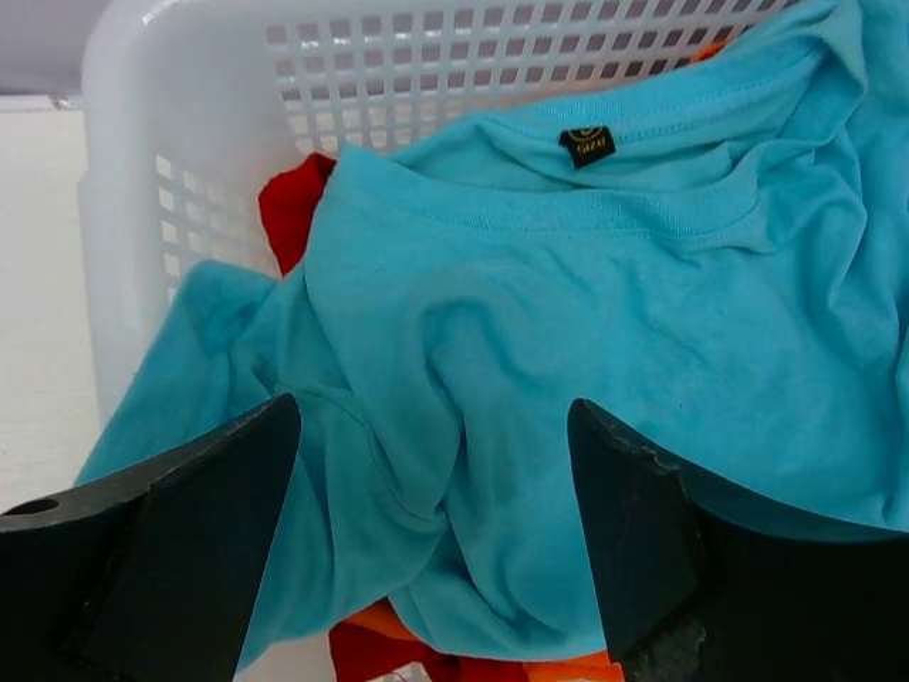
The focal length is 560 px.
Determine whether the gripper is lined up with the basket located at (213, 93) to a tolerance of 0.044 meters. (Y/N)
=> N.
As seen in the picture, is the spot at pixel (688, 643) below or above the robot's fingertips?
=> Below.
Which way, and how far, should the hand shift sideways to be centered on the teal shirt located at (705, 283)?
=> Right by 0.107 meters.
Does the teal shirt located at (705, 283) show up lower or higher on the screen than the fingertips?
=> Higher.
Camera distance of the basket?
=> 0.178 meters.
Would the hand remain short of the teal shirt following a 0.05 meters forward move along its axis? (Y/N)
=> Y.
